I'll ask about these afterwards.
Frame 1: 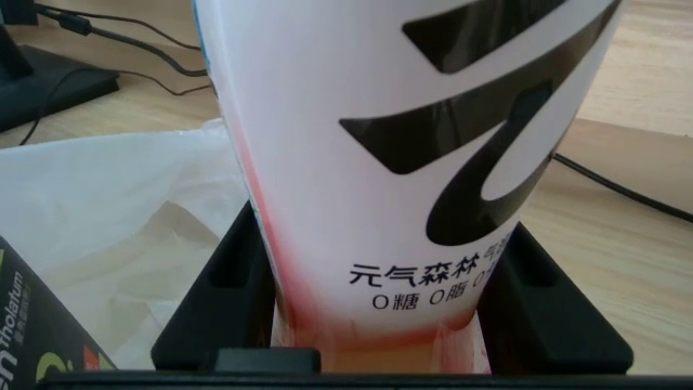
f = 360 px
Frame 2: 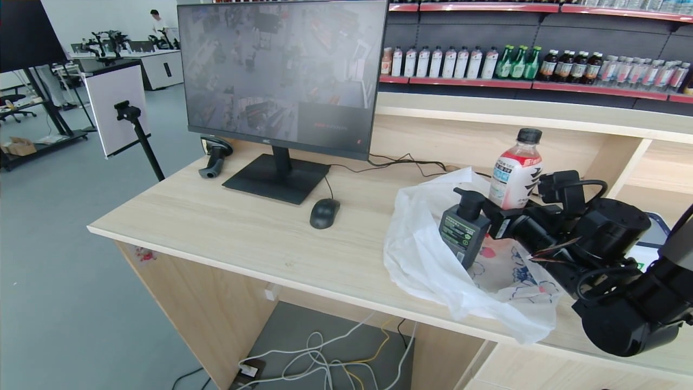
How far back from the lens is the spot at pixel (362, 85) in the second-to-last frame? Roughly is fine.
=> 4 centimeters
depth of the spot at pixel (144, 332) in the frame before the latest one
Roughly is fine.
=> 17 centimeters
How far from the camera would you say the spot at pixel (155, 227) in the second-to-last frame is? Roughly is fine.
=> 21 centimeters
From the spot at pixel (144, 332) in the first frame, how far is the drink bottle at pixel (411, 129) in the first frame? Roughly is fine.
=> 18 centimeters
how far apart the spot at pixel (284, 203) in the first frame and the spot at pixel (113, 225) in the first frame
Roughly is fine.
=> 18 centimeters
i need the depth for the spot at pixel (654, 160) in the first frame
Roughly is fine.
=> 29 centimeters
